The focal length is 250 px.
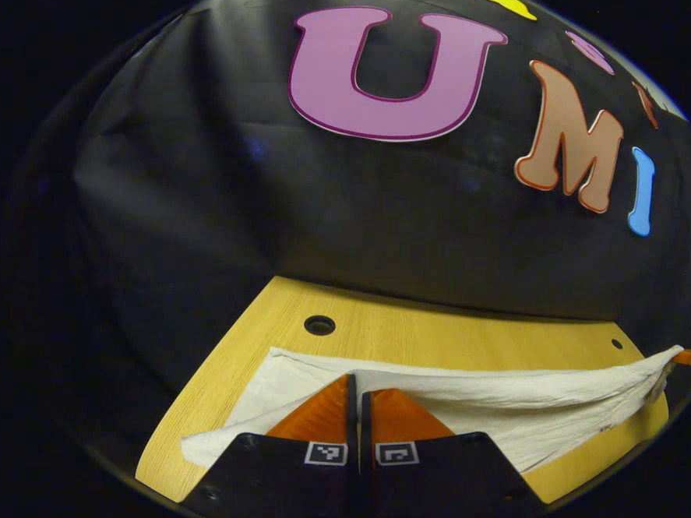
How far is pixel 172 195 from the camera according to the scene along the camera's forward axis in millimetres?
352

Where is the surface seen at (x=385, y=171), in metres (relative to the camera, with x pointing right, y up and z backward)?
(0.050, 0.129, -0.303)

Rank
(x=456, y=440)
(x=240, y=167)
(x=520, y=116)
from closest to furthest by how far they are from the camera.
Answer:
(x=456, y=440), (x=520, y=116), (x=240, y=167)

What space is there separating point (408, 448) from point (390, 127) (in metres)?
0.323

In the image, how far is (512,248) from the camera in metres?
0.329

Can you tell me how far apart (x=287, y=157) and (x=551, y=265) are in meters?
0.465

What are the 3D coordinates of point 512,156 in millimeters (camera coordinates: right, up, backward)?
(215, 157, -246)

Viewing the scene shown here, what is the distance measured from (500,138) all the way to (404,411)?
0.341 meters

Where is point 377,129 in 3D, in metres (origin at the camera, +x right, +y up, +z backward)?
(0.036, 0.178, -0.262)

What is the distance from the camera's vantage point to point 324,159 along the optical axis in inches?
12.00

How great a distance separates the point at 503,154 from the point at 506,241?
0.153 meters

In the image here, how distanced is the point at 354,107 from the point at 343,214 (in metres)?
0.171

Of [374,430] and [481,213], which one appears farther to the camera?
[481,213]

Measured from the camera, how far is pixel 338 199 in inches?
13.33

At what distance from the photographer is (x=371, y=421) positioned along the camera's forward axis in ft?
0.268

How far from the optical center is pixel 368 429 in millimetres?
76

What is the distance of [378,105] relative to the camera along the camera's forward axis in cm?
24.3

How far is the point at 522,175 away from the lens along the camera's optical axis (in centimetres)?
25.5

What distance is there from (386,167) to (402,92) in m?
0.116

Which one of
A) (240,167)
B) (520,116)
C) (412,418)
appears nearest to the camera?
(412,418)

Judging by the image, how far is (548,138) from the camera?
8.20 inches

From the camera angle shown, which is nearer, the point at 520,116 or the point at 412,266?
the point at 520,116

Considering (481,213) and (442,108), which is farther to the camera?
(481,213)
